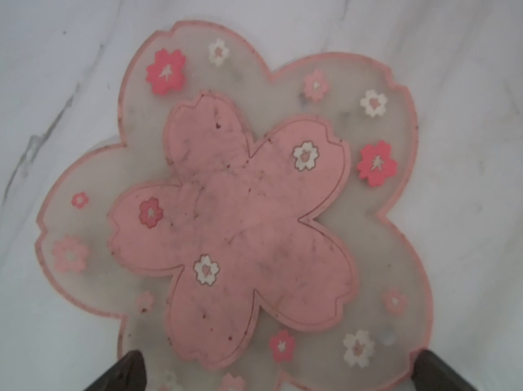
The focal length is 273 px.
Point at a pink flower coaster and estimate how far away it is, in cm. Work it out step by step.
Position in the image: (234, 234)
Edge pixels: (36, 250), (388, 221)
Size in pixels = sqrt((388 - 36)^2 + (250 - 221)^2) = 353 px
Physical size ≈ 14.6 cm
Depth = focal length * physical size / size in pixels = 273 * 14.6 / 353 = 11.3 cm
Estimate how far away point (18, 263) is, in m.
0.12
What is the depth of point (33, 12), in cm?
12.7
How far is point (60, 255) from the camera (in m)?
0.12
